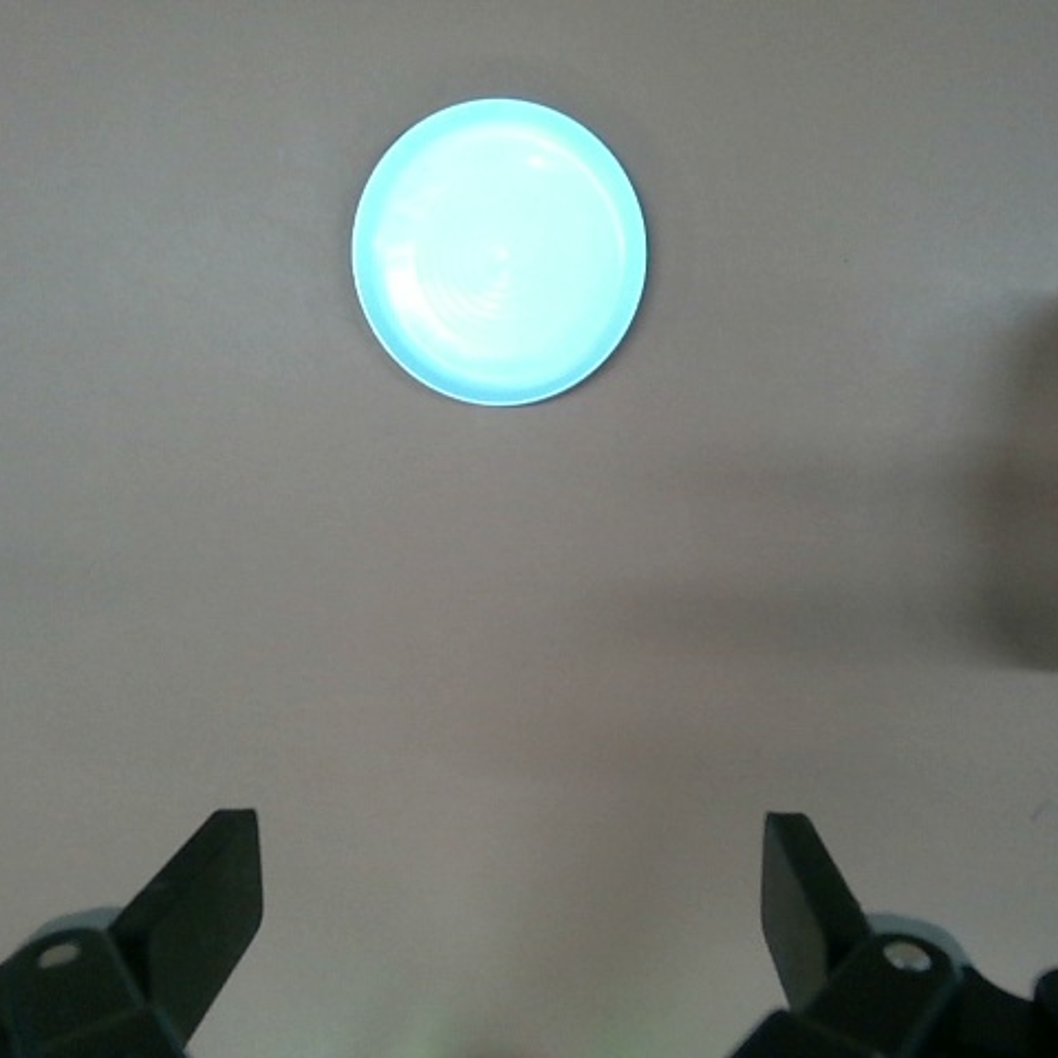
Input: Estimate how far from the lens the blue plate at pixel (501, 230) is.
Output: 546 millimeters
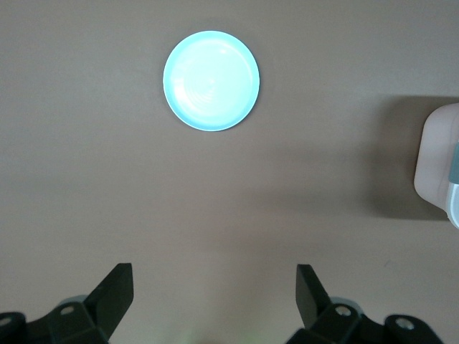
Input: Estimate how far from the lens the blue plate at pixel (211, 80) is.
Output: 546 millimeters
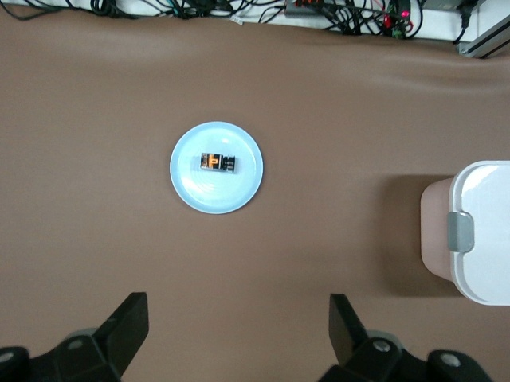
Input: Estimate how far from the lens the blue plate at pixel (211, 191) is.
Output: 631 millimeters
